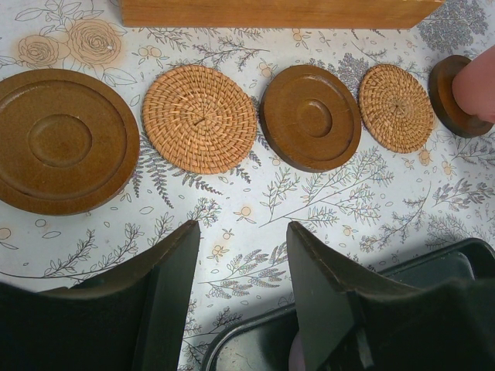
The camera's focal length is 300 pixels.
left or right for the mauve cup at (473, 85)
Going by the photo, right.
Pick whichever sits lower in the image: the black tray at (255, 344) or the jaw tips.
The black tray at (255, 344) is lower in the image.
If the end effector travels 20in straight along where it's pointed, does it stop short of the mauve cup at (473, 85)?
no
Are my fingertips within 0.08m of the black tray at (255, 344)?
no
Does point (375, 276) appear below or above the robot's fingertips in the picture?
In the picture, point (375, 276) is below the robot's fingertips.
